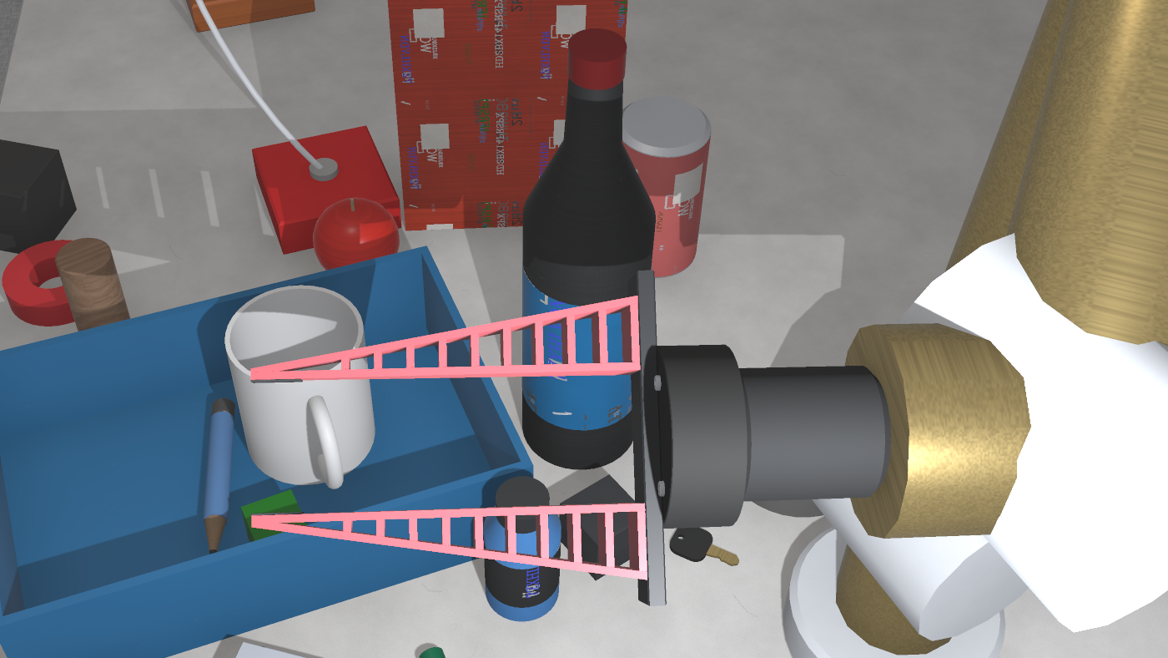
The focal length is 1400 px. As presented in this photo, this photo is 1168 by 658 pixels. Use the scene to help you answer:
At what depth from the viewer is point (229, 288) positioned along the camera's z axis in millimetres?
1008

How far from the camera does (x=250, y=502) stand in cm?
87.3

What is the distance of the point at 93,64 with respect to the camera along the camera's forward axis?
3.897 feet

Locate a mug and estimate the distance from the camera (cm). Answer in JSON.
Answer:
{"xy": [308, 405], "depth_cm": 82.8}

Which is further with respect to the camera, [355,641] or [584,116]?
[355,641]

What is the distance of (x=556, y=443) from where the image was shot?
889mm

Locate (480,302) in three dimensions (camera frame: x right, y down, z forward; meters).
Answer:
(-0.075, -0.019, 1.006)

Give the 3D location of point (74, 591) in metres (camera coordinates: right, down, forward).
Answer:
(-0.301, 0.155, 0.824)

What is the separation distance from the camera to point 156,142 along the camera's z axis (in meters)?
1.119

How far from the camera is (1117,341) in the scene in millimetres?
445

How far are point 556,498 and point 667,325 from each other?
6.85 inches

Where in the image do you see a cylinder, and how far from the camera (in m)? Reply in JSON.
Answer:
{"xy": [91, 283], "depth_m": 0.901}

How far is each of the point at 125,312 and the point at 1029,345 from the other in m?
0.668

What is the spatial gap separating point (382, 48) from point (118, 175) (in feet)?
0.852

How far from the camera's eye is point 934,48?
1.247 metres

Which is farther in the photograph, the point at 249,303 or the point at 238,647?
the point at 249,303

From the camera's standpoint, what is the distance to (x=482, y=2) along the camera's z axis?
0.918 m

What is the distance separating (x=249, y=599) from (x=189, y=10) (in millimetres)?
643
